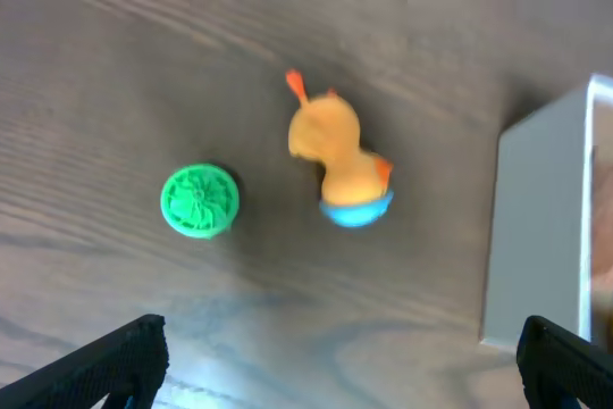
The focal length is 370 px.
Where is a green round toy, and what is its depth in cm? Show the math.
Position in the image: (200, 193)
Endpoints: (160, 201), (238, 201)
Span in the image = 238 − 160 = 78 px
Real span ≈ 5.2 cm
Depth = focal length × real span / span in the image = 370 × 5.2 / 78 = 24.7 cm
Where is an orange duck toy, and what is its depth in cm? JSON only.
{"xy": [326, 124], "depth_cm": 26.0}
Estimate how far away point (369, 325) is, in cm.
28.6
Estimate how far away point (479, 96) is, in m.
0.35
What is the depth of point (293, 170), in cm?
29.8
